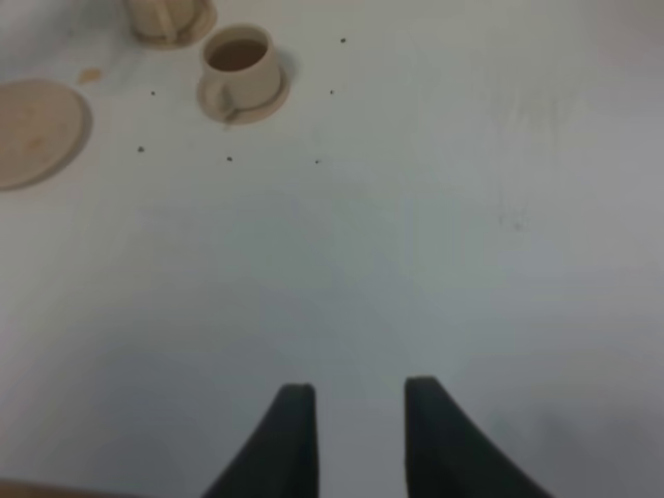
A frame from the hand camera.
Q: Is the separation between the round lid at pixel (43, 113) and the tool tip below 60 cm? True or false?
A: true
